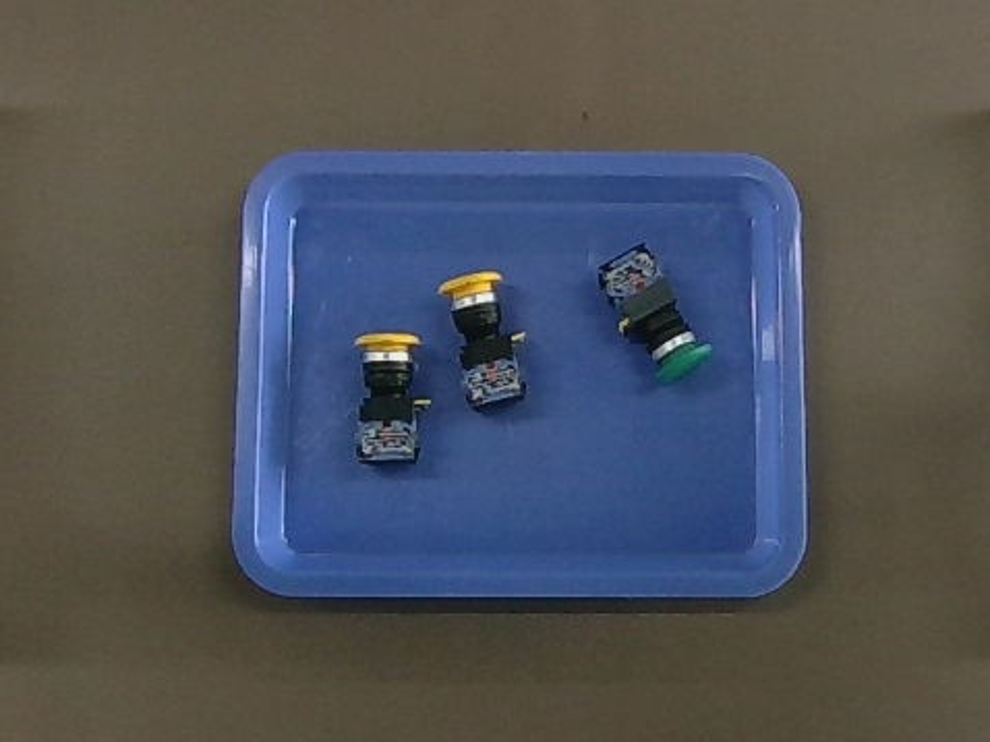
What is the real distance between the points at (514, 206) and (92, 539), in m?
0.33
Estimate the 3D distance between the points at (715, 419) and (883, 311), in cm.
12.6
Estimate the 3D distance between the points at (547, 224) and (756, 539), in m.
0.23
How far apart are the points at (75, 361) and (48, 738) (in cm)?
22.9
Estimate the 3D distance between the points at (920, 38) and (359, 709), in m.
0.55
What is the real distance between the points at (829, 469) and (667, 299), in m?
0.14
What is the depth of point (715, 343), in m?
0.88
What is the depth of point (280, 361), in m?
0.86
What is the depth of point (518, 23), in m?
0.92
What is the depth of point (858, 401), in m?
0.88
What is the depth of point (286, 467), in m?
0.86
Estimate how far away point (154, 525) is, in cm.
86.3
